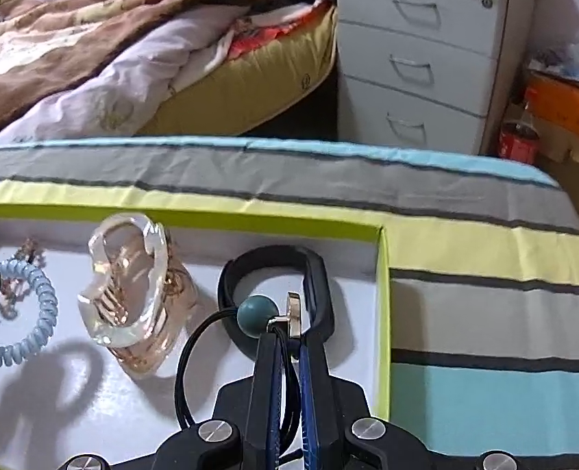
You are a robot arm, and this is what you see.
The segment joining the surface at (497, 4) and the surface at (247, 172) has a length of 67.4 centimeters.
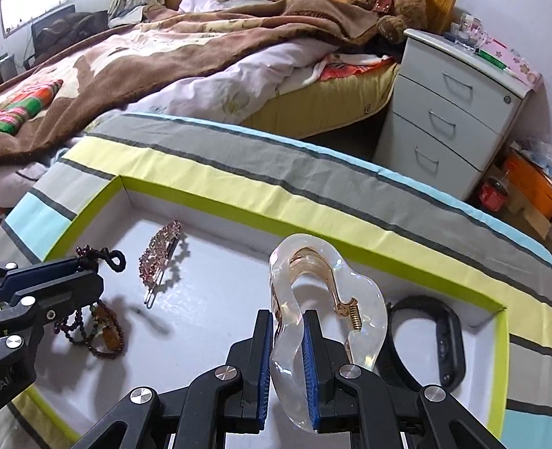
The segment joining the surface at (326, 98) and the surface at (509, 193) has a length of 71.7 centimeters.
